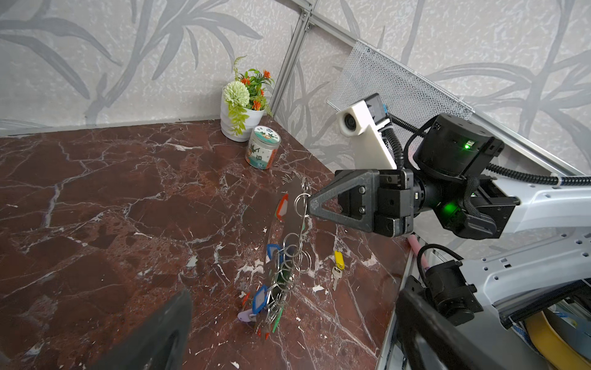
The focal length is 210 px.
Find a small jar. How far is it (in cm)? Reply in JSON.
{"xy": [265, 139], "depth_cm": 56.3}
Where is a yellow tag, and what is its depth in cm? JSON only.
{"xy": [339, 260], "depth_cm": 49.9}
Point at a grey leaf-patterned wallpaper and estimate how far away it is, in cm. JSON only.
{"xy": [109, 62], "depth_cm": 44.4}
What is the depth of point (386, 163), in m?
0.24
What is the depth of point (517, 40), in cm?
49.0
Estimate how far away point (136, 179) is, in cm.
41.6
